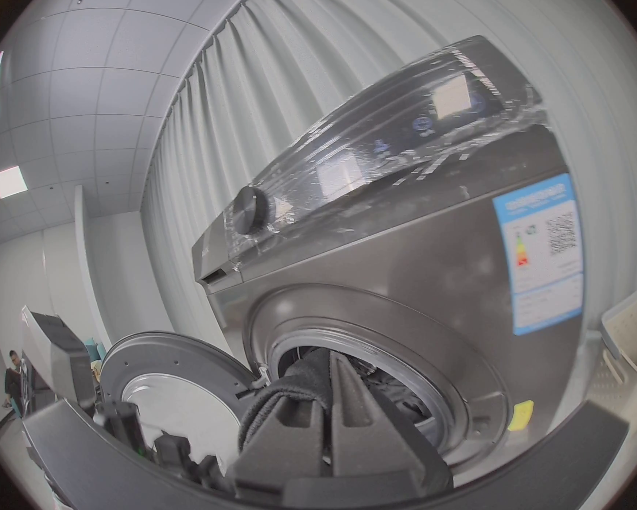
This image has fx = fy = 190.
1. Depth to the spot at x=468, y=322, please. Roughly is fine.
12 centimeters
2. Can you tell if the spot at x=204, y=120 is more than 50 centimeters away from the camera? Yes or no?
Yes
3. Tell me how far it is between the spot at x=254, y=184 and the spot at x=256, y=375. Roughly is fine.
38 centimeters
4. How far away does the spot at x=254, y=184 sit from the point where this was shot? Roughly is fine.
23 centimeters
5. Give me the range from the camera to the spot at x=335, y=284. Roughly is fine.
19 centimeters
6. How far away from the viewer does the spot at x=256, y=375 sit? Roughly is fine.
36 centimeters
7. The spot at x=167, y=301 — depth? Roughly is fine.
267 centimeters
